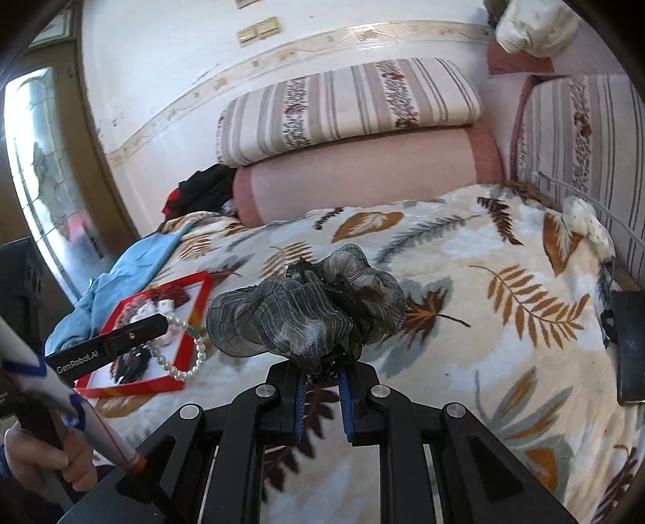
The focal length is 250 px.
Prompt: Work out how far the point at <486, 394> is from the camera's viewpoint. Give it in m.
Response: Approximately 0.162 m

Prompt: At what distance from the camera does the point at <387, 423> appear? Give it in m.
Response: Approximately 0.061 m

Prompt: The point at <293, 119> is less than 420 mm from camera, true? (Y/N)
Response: N

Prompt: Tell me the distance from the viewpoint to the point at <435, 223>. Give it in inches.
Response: Approximately 16.6 in

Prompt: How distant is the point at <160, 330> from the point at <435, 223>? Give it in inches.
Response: Approximately 18.0 in

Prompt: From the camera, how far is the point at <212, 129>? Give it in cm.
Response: Approximately 83.2 cm

